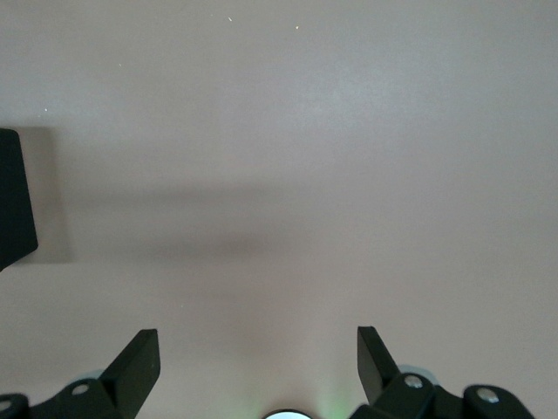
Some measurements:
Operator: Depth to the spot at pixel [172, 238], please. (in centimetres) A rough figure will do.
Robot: 62 cm.
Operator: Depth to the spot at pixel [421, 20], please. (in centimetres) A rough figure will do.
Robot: 53 cm.
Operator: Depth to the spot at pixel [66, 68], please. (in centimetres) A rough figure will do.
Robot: 56 cm.
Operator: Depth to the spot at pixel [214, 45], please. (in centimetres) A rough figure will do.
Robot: 55 cm.
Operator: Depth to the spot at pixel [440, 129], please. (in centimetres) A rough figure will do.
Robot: 57 cm.
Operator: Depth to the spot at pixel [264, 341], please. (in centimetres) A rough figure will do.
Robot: 66 cm.
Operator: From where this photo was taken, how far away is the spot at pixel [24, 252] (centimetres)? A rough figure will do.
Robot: 60 cm.
